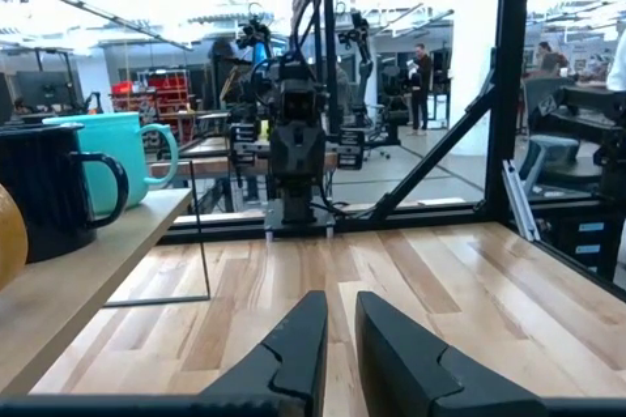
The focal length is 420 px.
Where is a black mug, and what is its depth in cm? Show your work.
Position in the image: (32, 157)
Edges: (2, 127), (94, 238)
Size in pixels = √((94 - 2)² + (238 - 127)²) = 144 px
Real size ≈ 9.9 cm
Depth = focal length × real size / size in pixels = 420 × 9.9 / 144 = 28.9 cm
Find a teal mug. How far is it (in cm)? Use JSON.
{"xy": [113, 131], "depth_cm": 39.7}
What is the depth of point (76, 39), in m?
4.246
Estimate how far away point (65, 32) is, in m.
4.213
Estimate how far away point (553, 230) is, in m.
0.805
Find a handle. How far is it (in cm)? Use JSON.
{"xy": [86, 156], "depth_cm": 31.3}
